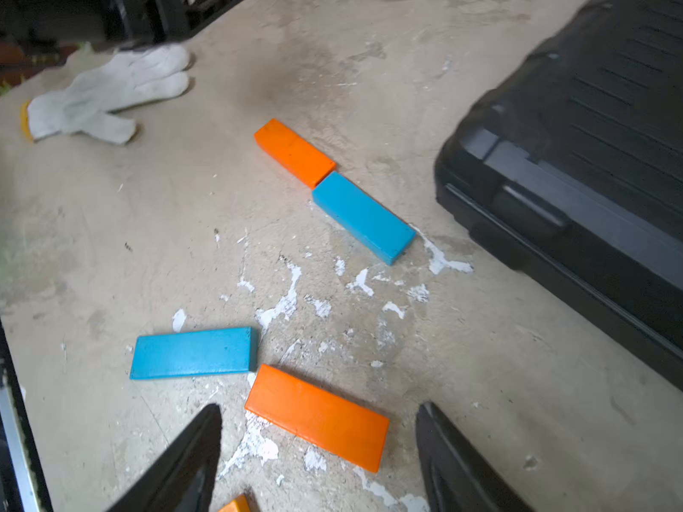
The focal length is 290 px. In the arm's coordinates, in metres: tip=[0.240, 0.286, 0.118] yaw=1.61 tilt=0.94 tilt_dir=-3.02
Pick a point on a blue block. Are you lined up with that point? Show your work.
Blue block: at (377, 228)
Going straight down, the gripper lands at: (336, 417)
Gap right in the image ≈ 0.036 m
Gap up in the image ≈ 0.124 m
Image right, in the arm's axes = (cos(yaw), sin(yaw)) = (cos(1.61), sin(1.61)) = (-0.039, 0.999)
Image up, in the arm's axes = (-sin(yaw), cos(yaw)) = (-0.999, -0.039)
Move = gap right × image right + gap up × image up = 0.036 × (-0.039, 0.999) + 0.124 × (-0.999, -0.039) = (-0.125, 0.031) m
Goal = tip + move = (0.240, 0.286) + (-0.125, 0.031) = (0.115, 0.317) m
Distance to move = √((-0.125)² + 0.031²) = 0.129 m
Lined up (within 0.02 m)? 0.129 ≥ 0.02, so no
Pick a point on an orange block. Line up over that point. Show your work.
Orange block: at (346, 429)
Going straight down, the gripper lands at: (336, 417)
Gap right in the image ≈ 0.006 m
Gap up in the image ≈ -0.006 m
Image right, in the arm's axes = (cos(yaw), sin(yaw)) = (cos(1.61), sin(1.61)) = (-0.039, 0.999)
Image up, in the arm's axes = (-sin(yaw), cos(yaw)) = (-0.999, -0.039)
Move = gap right × image right + gap up × image up = 0.006 × (-0.039, 0.999) + (-0.006) × (-0.999, -0.039) = (0.006, 0.006) m
Goal = tip + move = (0.240, 0.286) + (0.006, 0.006) = (0.246, 0.292) m
Distance to move = √(0.006² + 0.006²) = 0.008 m
Lined up before the move (within 0.02 m)? 0.008 < 0.02, so yes
